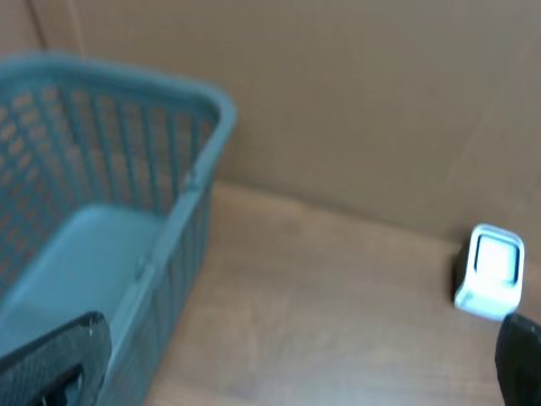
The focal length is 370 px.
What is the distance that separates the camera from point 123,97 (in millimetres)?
486

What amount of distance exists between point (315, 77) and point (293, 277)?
0.325m

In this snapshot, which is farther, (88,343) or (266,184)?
(266,184)

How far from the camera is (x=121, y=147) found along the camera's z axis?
21.59 inches

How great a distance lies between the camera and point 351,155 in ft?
2.103

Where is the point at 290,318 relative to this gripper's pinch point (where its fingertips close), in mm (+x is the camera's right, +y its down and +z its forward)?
(25, 144, 466)

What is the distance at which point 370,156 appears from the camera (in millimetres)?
629

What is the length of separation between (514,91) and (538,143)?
0.332 feet

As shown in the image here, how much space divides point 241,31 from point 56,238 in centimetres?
42.9

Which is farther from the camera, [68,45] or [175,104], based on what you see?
[68,45]

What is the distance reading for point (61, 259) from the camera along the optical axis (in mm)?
576

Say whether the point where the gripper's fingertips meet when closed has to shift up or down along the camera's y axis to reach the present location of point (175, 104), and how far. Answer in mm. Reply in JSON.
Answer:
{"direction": "up", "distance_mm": 158}

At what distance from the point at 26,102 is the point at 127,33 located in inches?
8.27

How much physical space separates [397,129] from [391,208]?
6.85 inches

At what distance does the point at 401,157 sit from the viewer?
61.3 centimetres

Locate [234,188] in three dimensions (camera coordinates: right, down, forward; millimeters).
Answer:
(-69, -28, 745)

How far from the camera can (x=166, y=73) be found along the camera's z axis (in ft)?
2.093

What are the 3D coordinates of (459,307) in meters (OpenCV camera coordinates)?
(0.319, 0.176, 0.593)

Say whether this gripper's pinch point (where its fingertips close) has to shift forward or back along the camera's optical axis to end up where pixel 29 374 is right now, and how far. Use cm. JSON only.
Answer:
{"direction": "back", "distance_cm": 2.4}

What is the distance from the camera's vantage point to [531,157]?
54.6 cm

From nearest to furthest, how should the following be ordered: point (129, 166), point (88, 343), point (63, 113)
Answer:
point (88, 343)
point (63, 113)
point (129, 166)

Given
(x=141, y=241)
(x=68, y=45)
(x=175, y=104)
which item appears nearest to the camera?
(x=175, y=104)

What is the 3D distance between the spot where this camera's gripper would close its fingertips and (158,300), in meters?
0.282

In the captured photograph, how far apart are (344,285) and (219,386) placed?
0.817ft

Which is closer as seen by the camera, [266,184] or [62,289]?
[62,289]

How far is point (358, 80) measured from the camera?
0.546 metres

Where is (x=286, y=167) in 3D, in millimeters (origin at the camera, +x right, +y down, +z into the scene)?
(33, -68, 700)
